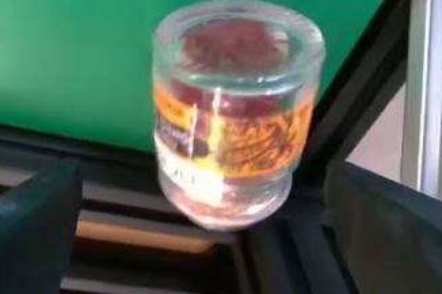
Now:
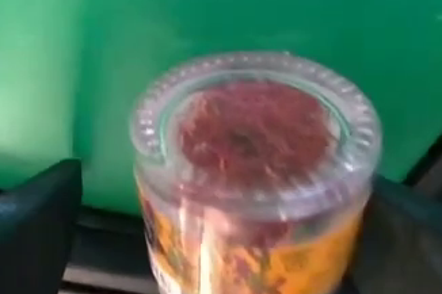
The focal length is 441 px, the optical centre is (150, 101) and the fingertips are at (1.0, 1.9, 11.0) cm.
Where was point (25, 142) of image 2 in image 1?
[10, 78]
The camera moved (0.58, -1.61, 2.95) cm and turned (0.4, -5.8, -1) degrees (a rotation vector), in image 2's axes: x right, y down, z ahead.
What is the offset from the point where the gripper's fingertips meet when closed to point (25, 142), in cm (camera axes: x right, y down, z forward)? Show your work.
Match in image 1: (10, 78)
Lens distortion: small
With the camera's turn undone = (10, 78) rotated by (-0.4, 5.8, 1) degrees = (58, 80)
Shift in y = 80 - 142 = -62 px
Pixels from centre = 80 - 101 = -21 px
Depth = (focal length * move down - pixels from centre * move ahead) / shift = (441 * (-1.61) - (-21) * 2.95) / (-62) = (-710.01 - (-61.95)) / (-62) = -648.06 / (-62) = 10.5 cm
Right of the camera = (x - centre x) * depth / focal length = (25 - 150) * 10.5 / 441 = -3.0 cm
Down from the camera = (y - centre y) * depth / focal length = (142 - 101) * 10.5 / 441 = 1.0 cm
Offset = (right, down, depth) - fingertips = (-3.0, 1.0, 10.5) - (1.0, 1.9, 11.0) = (-4.0, -0.9, -0.5) cm
If I closed now, would that point be between the fingertips? maybe
